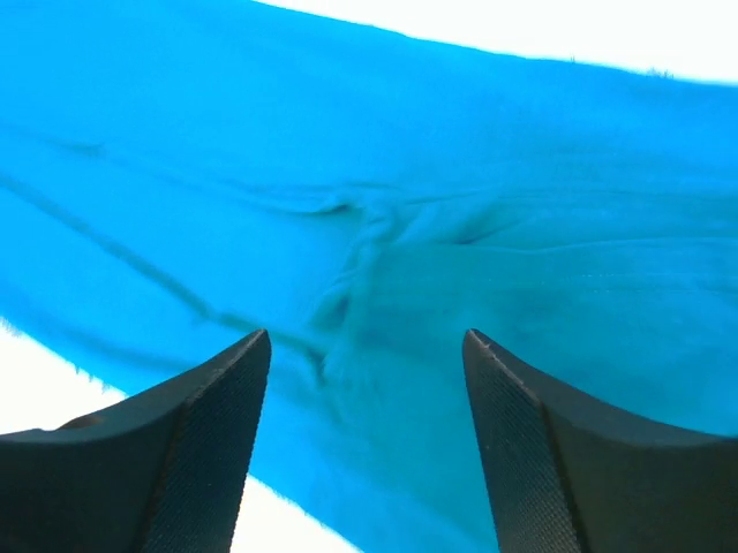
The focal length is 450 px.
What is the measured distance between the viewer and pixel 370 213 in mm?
220

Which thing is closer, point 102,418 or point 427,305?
point 102,418

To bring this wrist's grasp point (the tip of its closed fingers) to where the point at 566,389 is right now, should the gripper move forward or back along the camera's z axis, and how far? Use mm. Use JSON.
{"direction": "back", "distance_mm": 55}

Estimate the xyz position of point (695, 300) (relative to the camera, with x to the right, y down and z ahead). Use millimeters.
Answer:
(129, 7, 176)

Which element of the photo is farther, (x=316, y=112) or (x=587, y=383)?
(x=316, y=112)

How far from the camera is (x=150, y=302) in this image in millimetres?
270

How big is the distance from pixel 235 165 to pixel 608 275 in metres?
0.193

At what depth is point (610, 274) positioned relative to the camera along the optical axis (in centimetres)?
18.6

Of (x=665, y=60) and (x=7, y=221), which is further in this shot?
(x=7, y=221)

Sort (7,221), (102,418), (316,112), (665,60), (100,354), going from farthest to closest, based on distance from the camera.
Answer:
(7,221)
(100,354)
(316,112)
(665,60)
(102,418)

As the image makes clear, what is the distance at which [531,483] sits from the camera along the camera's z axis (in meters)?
0.088

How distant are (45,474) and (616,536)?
72 mm

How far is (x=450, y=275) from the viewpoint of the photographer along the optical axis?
20.9cm

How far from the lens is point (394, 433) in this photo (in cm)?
21.7

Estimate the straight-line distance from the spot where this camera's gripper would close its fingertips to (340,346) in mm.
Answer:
81

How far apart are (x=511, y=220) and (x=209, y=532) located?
163 mm

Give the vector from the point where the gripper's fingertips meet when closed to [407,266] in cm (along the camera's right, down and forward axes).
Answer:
(1.9, -2.6, 6.6)

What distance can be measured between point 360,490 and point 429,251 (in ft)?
0.397

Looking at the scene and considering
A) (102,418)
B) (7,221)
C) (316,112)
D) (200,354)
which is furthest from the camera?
(7,221)

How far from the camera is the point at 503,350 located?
12.2 centimetres

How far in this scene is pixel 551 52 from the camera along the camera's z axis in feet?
0.642

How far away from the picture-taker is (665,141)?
17.8cm

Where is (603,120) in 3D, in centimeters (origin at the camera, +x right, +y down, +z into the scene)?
(9.7, -6.7, 18.6)

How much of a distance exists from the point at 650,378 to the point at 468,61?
0.517 feet

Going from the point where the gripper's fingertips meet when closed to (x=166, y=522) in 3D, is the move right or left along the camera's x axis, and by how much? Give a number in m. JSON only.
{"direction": "left", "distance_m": 0.033}

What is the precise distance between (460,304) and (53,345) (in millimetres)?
271

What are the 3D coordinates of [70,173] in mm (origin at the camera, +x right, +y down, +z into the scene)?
(-197, -71, 295)
